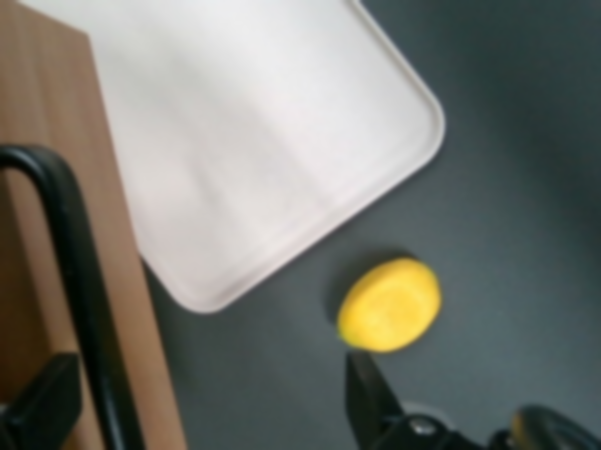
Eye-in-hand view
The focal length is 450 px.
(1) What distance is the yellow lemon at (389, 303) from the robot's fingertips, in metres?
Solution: The fingertips are 0.21 m from the yellow lemon at (389, 303).
